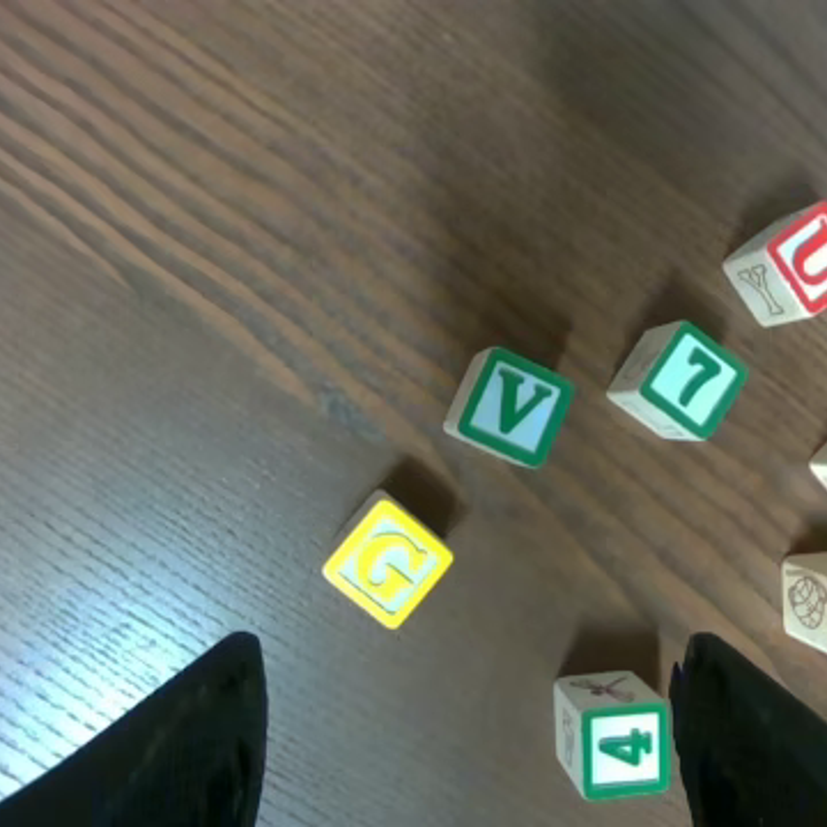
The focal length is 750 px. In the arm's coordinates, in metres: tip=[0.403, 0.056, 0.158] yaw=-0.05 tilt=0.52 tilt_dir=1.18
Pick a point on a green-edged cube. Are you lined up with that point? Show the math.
Green-edged cube: at (508, 412)
Where the gripper would land: (376, 538)
Error right in the picture ≈ 0.041 m
Error up in the picture ≈ 0.039 m
Picture right, in the arm's axes = (cos(yaw), sin(yaw)) = (cos(-0.05), sin(-0.05)) = (0.999, -0.050)
Picture up, in the arm's axes = (-sin(yaw), cos(yaw)) = (0.050, 0.999)
Move = error right · picture right + error up · picture up = 0.041 · (0.999, -0.050) + 0.039 · (0.050, 0.999) = (0.043, 0.037) m
New position = tip + move = (0.403, 0.056) + (0.043, 0.037) = (0.446, 0.093) m
Length of the move = √(0.043² + 0.037²) = 0.057 m
Lined up (within 0.02 m)? 0.057 ≥ 0.02, so no
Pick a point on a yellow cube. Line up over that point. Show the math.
Yellow cube: at (391, 561)
Where the gripper would land: (376, 538)
Error right in the picture ≈ 0.004 m
Error up in the picture ≈ -0.007 m
Picture right, in the arm's axes = (cos(yaw), sin(yaw)) = (cos(-0.05), sin(-0.05)) = (0.999, -0.050)
Picture up, in the arm's axes = (-sin(yaw), cos(yaw)) = (0.050, 0.999)
Move = error right · picture right + error up · picture up = 0.004 · (0.999, -0.050) + (-0.007) · (0.050, 0.999) = (0.004, -0.007) m
New position = tip + move = (0.403, 0.056) + (0.004, -0.007) = (0.407, 0.049) m
Length of the move = √(0.004² + (-0.007)²) = 0.008 m
Lined up already (within 0.02 m)? 0.008 < 0.02, so yes
